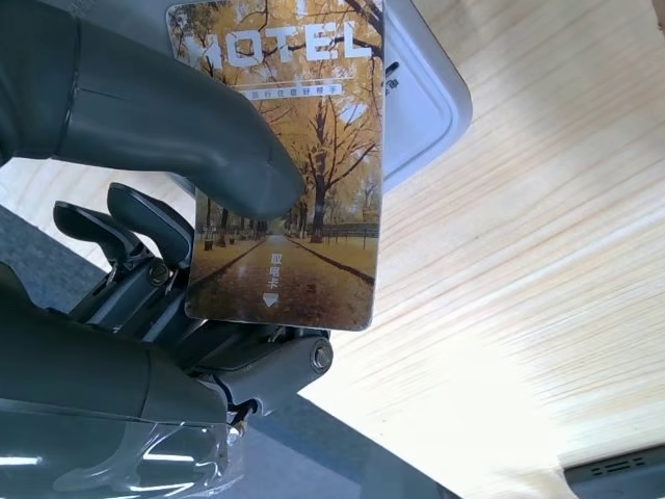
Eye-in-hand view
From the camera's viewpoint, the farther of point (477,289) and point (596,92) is point (477,289).
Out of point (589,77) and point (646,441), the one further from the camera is point (646,441).
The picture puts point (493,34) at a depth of 5.8 in.
